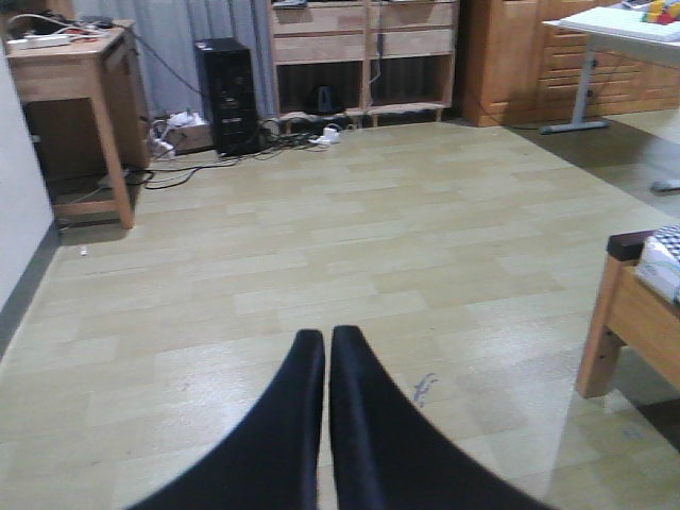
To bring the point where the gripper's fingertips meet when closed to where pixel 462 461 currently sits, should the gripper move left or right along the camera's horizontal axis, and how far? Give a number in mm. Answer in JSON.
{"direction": "right", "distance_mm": 19}

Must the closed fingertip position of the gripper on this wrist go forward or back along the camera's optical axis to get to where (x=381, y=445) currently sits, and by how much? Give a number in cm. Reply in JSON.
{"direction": "back", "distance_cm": 4.3}

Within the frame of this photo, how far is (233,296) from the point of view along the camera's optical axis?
1.741 metres

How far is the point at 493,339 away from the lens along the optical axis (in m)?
1.495

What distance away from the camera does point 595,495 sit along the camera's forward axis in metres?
1.073

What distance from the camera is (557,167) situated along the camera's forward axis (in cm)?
264.0

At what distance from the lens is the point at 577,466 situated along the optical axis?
44.71 inches

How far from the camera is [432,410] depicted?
127.7 cm

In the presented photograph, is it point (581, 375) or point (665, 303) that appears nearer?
point (665, 303)

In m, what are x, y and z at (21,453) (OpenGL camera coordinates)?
(-0.695, -0.500, -1.200)

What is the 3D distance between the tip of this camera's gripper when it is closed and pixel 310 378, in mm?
20

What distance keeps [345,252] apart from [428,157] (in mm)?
1087

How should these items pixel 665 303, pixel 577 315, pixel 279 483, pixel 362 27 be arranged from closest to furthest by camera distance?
1. pixel 279 483
2. pixel 665 303
3. pixel 577 315
4. pixel 362 27

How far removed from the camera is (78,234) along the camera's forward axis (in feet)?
7.116

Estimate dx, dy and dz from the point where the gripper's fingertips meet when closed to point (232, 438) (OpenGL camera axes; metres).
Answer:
(-0.015, -0.001, 0.039)

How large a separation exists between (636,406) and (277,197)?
5.362 feet

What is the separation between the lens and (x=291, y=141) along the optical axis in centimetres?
314.5

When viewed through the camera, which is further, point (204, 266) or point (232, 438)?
point (204, 266)

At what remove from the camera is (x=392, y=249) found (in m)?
1.975

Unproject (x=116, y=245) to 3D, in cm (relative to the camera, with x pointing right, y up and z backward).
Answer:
(-83.4, -5.3, -207.4)

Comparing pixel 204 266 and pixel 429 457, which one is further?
pixel 204 266

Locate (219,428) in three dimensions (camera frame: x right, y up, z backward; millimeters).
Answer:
(-258, -464, -1251)

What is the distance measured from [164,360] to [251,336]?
248 mm

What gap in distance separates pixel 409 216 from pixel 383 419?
217.4 centimetres

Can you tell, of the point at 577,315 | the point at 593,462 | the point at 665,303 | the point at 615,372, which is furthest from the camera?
the point at 577,315

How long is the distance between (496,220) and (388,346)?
931 millimetres

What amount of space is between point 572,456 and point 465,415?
234mm
